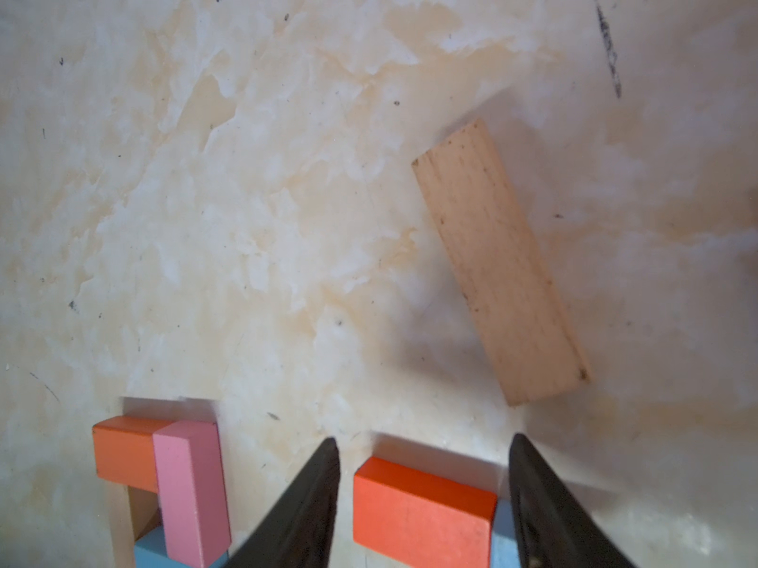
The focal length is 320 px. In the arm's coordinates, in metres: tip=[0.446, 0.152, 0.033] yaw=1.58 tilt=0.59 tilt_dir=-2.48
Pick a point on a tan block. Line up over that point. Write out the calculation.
Tan block: at (497, 265)
Going straight down, the gripper lands at: (442, 429)
Error right in the image ≈ 0.021 m
Error up in the image ≈ 0.054 m
Image right, in the arm's axes = (cos(yaw), sin(yaw)) = (cos(1.58), sin(1.58)) = (-0.009, 1.000)
Image up, in the arm's axes = (-sin(yaw), cos(yaw)) = (-1.000, -0.009)
Move = error right × image right + error up × image up = 0.021 × (-0.009, 1.000) + 0.054 × (-1.000, -0.009) = (-0.054, 0.021) m
New position = tip + move = (0.446, 0.152) + (-0.054, 0.021) = (0.392, 0.173) m
Length of the move = √((-0.054)² + 0.021²) = 0.058 m
Lined up before moving (within 0.02 m)? 0.058 ≥ 0.02, so no
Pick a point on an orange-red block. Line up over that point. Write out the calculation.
Orange-red block: at (423, 506)
Going straight down, the gripper lands at: (442, 429)
Error right in the image ≈ -0.003 m
Error up in the image ≈ -0.020 m
Image right, in the arm's axes = (cos(yaw), sin(yaw)) = (cos(1.58), sin(1.58)) = (-0.009, 1.000)
Image up, in the arm's axes = (-sin(yaw), cos(yaw)) = (-1.000, -0.009)
Move = error right × image right + error up × image up = -0.003 × (-0.009, 1.000) + (-0.020) × (-1.000, -0.009) = (0.020, -0.003) m
New position = tip + move = (0.446, 0.152) + (0.020, -0.003) = (0.466, 0.149) m
Length of the move = √(0.020² + (-0.003)²) = 0.02022 m
Lined up before moving (within 0.02 m)? 0.02022 ≥ 0.02, so no
